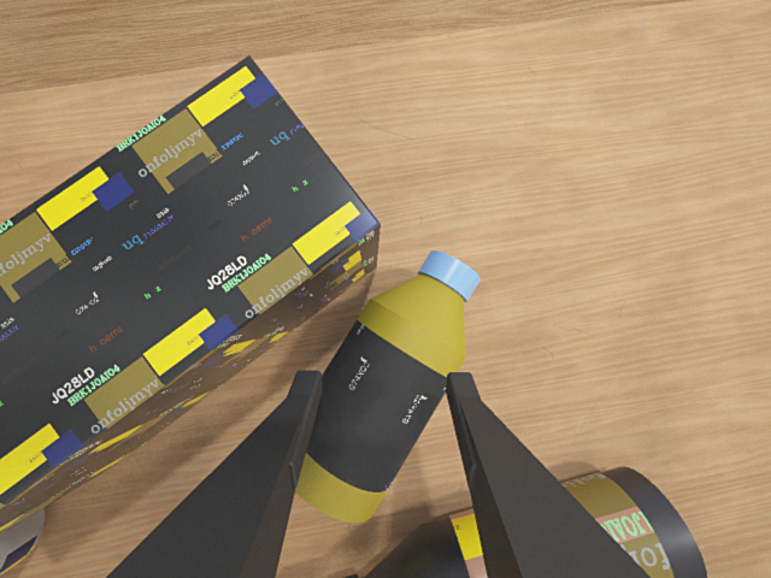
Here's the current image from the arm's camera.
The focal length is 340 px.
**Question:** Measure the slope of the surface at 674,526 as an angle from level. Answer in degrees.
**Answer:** 33°.

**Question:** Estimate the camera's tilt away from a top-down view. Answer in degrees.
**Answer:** 4°.

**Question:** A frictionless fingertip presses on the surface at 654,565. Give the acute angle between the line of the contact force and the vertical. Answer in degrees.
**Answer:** 11°.

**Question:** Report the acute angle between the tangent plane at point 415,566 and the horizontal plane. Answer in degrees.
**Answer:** 65°.

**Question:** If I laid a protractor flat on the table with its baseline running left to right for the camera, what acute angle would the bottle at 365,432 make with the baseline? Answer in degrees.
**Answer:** 58°.

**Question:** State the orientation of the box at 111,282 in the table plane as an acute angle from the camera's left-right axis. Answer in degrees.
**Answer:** 38°.

